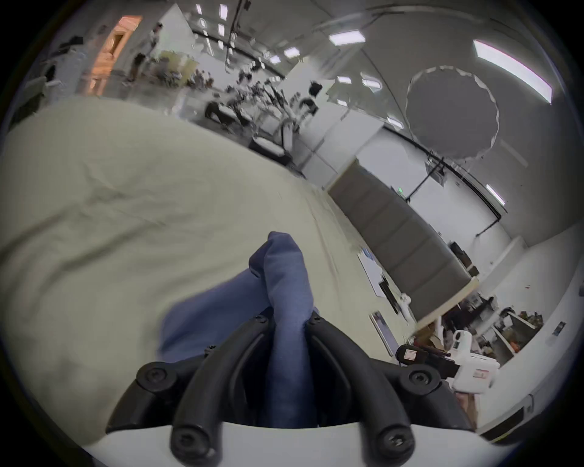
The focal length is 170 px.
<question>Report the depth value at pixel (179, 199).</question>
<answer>About 0.30 meters</answer>
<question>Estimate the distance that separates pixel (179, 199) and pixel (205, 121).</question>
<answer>About 3.41 meters</answer>
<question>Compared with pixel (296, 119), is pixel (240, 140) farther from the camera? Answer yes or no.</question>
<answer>Yes</answer>
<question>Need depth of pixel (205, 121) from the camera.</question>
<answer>About 2.58 meters</answer>
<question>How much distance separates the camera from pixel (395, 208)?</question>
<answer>About 0.87 meters</answer>
